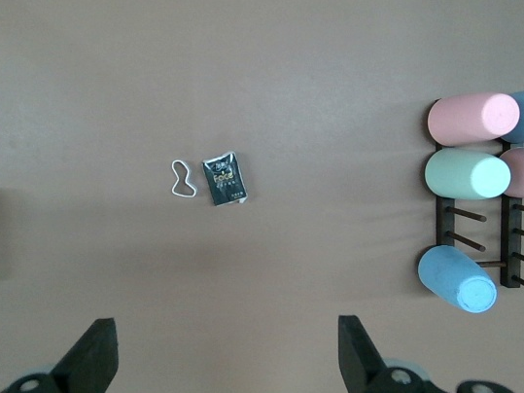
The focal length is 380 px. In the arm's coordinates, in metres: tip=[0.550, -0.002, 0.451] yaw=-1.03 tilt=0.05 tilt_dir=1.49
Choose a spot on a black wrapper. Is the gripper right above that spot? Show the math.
Black wrapper: pixel (224, 178)
Spot straight below the gripper: (256, 199)
Gap right in the picture ≈ -0.049 m
Gap up in the picture ≈ 0.037 m
Picture right, in the arm's axes = (cos(yaw), sin(yaw)) = (cos(-1.03), sin(-1.03)) = (0.515, -0.857)
Picture up, in the arm's axes = (-sin(yaw), cos(yaw)) = (0.857, 0.515)
Move = gap right × picture right + gap up × picture up = -0.049 × (0.515, -0.857) + 0.037 × (0.857, 0.515) = (0.006, 0.061) m
New position = tip + move = (0.550, -0.002) + (0.006, 0.061) = (0.556, 0.059) m
Length of the move = √(0.006² + 0.061²) = 0.061 m
Lined up (within 0.02 m)? 0.061 ≥ 0.02, so no
